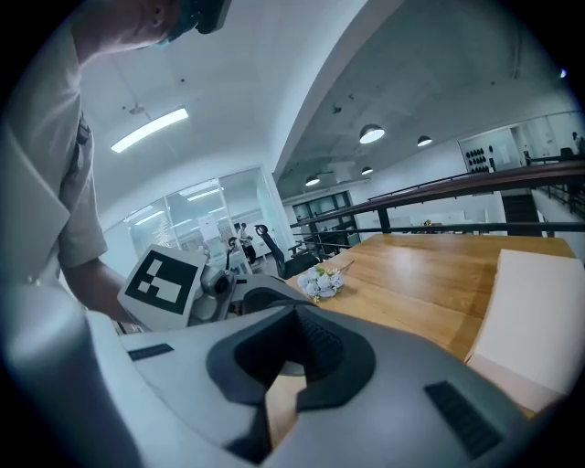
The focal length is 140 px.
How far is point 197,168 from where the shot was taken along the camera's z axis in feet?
6.837

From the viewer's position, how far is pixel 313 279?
1.450ft

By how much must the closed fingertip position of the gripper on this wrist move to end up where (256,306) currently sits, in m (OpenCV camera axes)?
(-0.039, 0.032, 0.046)

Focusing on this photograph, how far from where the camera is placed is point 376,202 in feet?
2.979

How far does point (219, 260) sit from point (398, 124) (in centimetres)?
601.1

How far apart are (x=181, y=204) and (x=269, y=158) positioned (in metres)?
1.949

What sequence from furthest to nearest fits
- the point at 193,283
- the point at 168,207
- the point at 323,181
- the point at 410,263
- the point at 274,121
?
the point at 323,181, the point at 168,207, the point at 274,121, the point at 410,263, the point at 193,283

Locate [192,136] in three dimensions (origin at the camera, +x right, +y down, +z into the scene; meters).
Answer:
(-1.789, -1.750, 1.760)

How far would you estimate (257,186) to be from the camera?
3.091m

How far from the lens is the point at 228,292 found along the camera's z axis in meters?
0.136

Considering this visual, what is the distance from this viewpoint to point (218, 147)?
217.2 centimetres

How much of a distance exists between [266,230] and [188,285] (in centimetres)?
181.1

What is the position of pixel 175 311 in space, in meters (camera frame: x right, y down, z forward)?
(-0.091, 0.057, 0.078)

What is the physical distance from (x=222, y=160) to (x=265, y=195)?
1111 mm

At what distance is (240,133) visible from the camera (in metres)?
2.258

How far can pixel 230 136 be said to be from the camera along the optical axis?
2.205m

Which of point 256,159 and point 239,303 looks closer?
point 239,303

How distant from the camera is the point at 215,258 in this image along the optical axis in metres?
2.286

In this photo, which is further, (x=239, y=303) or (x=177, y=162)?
(x=177, y=162)

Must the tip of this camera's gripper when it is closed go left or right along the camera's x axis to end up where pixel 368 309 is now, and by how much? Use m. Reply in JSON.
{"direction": "right", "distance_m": 0.195}

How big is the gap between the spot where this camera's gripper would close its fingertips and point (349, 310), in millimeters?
304

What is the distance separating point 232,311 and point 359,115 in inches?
169.66

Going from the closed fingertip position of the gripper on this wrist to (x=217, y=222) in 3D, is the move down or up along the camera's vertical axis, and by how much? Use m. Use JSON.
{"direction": "up", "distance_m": 0.311}

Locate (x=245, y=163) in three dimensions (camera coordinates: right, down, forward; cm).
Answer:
(-96.3, -143.4, 241.8)

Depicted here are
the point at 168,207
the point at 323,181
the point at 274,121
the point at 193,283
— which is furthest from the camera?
the point at 323,181

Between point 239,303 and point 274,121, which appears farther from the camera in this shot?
point 274,121

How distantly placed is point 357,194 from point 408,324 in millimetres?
6504
